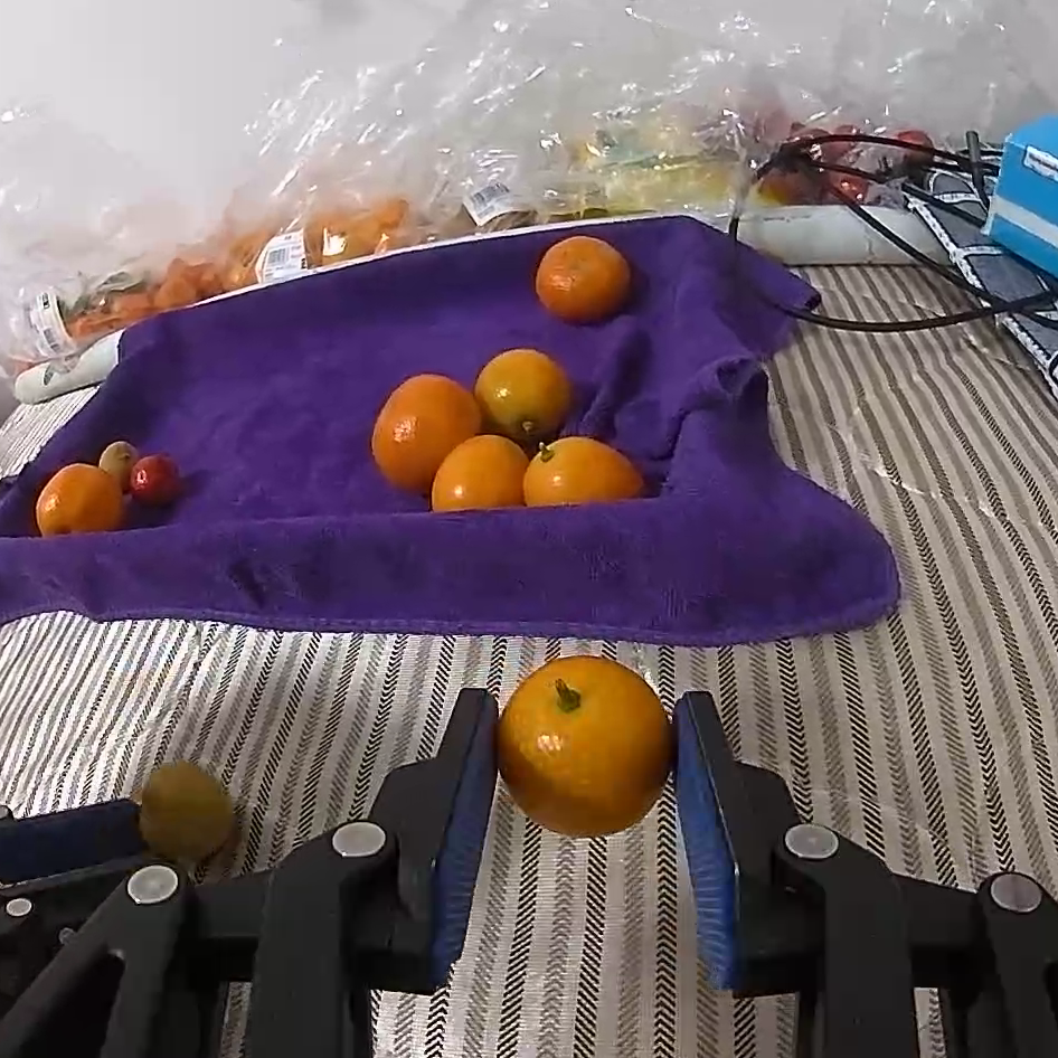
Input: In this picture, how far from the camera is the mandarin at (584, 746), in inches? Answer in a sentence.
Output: Looking through the camera, the mandarin at (584, 746) is about 4 inches away.
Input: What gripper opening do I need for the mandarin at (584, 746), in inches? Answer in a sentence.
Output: From the image, the width of the mandarin at (584, 746) is estimated at 1 inch.
